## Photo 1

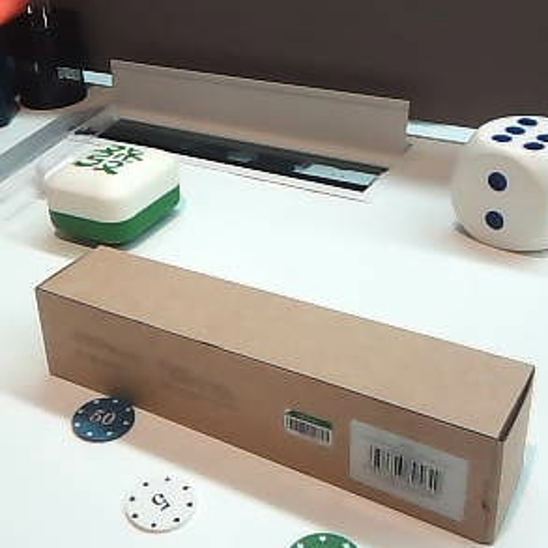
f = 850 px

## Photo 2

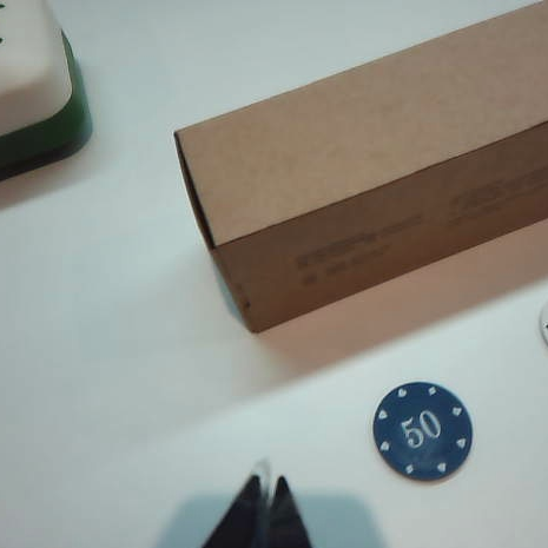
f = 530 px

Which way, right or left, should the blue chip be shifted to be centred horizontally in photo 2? left
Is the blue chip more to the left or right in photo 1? left
